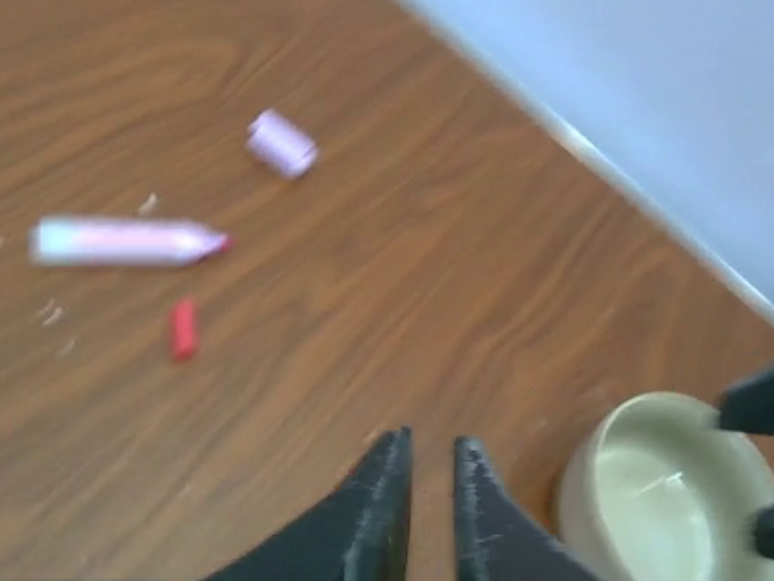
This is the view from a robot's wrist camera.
Input: Is the pale pink cap seen at (276, 140) left or right of the gripper, and by how much? Answer in a sentence.
Output: The left-right offset of the pale pink cap seen at (276, 140) with respect to the end effector is 121 mm to the left.
Input: From the tips of the fingers, how far is it to the pink pen seen at (60, 241)? Answer in a sentence.
Output: The straight-line distance between the gripper tips and the pink pen seen at (60, 241) is 331 mm.
Input: How much reach is still needed along the approach axis to get level with the pale pink cap seen at (276, 140)? Answer in a sentence.
Output: The gripper's remaining advance to be level with the pale pink cap seen at (276, 140) is 342 mm.
